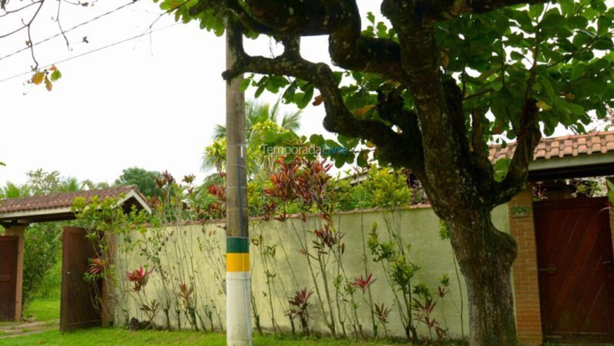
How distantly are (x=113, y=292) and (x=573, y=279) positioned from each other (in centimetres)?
776

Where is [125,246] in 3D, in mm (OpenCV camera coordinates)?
(-3287, 1328, 10328)

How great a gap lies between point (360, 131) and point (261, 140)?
1056mm

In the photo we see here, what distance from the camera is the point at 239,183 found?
738 centimetres

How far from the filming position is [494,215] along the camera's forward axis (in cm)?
750

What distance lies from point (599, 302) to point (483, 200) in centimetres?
465

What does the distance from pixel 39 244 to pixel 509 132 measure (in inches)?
491

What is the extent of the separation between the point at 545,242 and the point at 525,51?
4.46 metres

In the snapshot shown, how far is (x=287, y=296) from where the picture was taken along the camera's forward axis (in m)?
8.59

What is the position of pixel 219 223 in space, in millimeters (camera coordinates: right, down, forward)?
(-1435, 830, 9328)

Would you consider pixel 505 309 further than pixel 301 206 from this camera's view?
No

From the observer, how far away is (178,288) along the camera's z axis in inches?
380

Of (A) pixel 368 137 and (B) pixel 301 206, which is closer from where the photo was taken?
(A) pixel 368 137

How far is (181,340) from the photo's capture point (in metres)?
8.68

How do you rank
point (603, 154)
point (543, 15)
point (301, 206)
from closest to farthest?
point (543, 15) < point (603, 154) < point (301, 206)

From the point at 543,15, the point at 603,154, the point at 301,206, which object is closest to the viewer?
the point at 543,15

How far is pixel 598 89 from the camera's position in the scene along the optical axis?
11.7ft

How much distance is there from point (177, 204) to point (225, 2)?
6672 mm

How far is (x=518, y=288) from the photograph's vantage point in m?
7.20

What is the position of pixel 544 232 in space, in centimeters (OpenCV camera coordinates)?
(311, 78, 747)

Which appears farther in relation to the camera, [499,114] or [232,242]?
[232,242]

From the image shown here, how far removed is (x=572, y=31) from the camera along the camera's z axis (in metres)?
3.51

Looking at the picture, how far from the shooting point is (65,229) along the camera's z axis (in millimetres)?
10273
